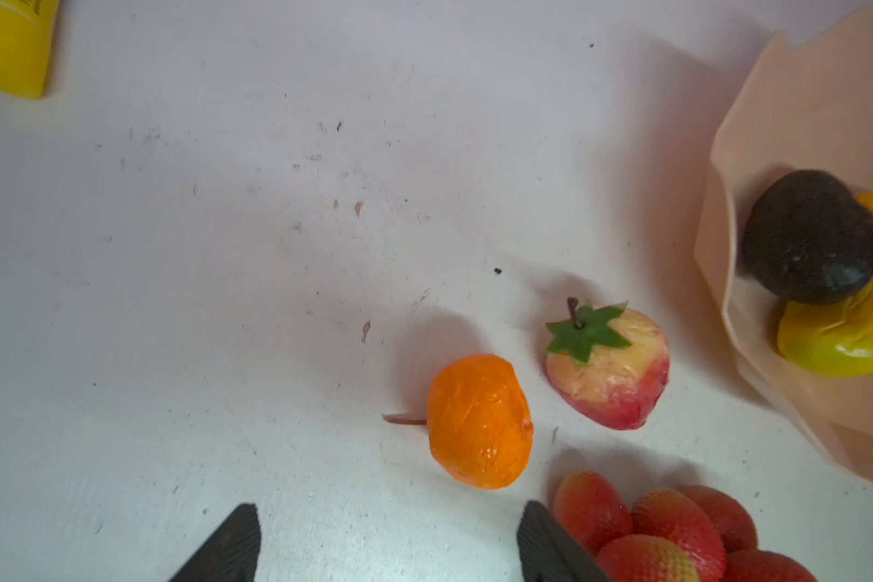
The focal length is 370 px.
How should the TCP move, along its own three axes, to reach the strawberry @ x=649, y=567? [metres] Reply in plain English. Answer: Using the gripper's own axes, the move from the fingertips to the strawberry @ x=649, y=567 is 0.11 metres to the right, 0.06 metres down and 0.03 metres forward.
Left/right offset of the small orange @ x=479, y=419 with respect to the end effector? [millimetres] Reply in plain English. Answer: Seen from the wrist camera, the small orange @ x=479, y=419 is offset from the fingertips by 41 millimetres to the right.
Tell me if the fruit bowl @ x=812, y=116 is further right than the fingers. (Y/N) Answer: Y.
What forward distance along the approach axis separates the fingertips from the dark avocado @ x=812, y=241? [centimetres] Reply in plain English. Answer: The forward distance from the fingertips along the tool axis to the dark avocado @ x=812, y=241 is 12 centimetres.
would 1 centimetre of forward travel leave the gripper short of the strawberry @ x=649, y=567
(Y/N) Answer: Y.
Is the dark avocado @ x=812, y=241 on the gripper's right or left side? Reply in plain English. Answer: In the photo, the dark avocado @ x=812, y=241 is found to the right of the gripper.
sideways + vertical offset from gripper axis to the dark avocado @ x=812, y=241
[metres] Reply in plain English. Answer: Aligning the claw with the dark avocado @ x=812, y=241 in the gripper's own frame takes 0.23 metres to the right and 0.04 metres up.
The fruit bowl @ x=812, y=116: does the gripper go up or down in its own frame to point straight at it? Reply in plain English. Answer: In the gripper's frame, pointing straight at the fruit bowl @ x=812, y=116 requires the gripper to move up.
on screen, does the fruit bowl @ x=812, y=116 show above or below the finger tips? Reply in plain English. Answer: In the image, the fruit bowl @ x=812, y=116 is above the finger tips.
